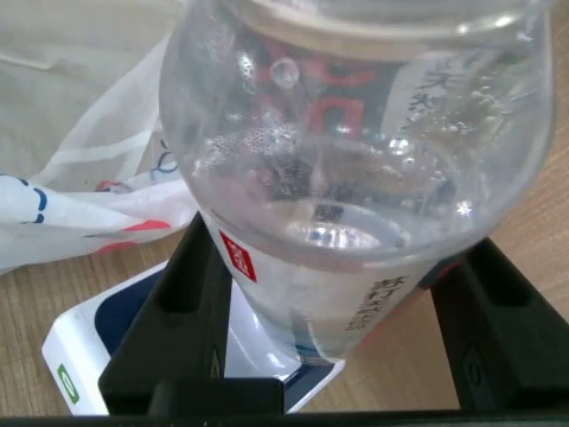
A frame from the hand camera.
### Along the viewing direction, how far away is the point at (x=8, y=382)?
about 17.7 cm

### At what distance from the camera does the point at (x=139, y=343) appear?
about 7.5 cm

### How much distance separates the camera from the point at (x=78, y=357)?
about 14.7 cm

